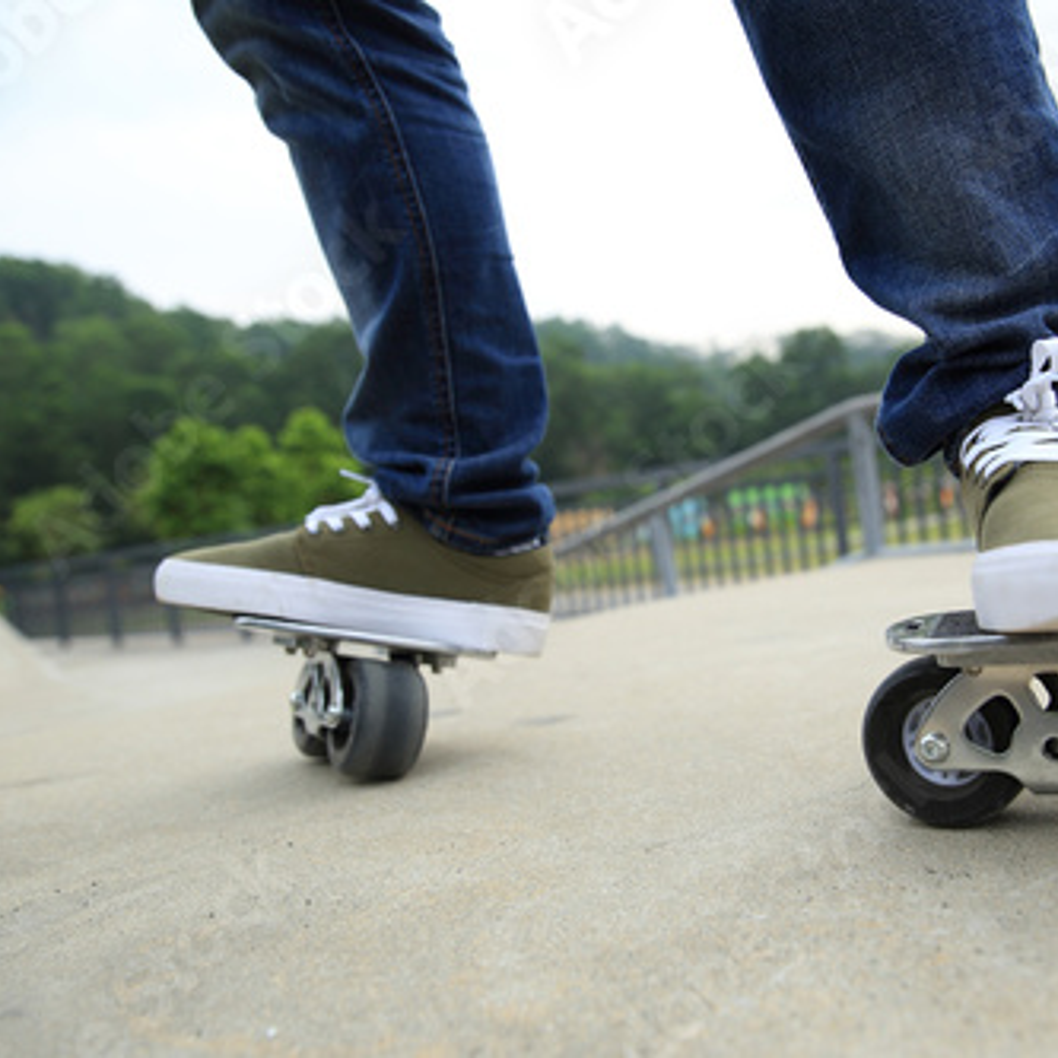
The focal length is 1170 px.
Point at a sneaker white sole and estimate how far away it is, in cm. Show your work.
Pixel: (351, 608)
Edge pixels: (157, 579), (544, 637)
Span in the image = √((544 − 157)² + (637 − 579)²) = 391 px
Actual span ≈ 23.6 cm
Depth = focal length × actual span / span in the image = 1170 × 23.6 / 391 = 70.6 cm
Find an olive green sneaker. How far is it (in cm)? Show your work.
Pixel: (373, 579)
Edge pixels: (163, 563), (551, 598)
Span in the image = √((551 − 163)² + (598 − 563)²) = 390 px
Actual span ≈ 23.5 cm
Depth = focal length × actual span / span in the image = 1170 × 23.5 / 390 = 70.5 cm
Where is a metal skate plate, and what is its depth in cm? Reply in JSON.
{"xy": [1040, 646], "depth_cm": 45.5}
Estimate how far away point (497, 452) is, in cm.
70.0
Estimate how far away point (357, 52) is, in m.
0.676
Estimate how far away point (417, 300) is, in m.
0.690
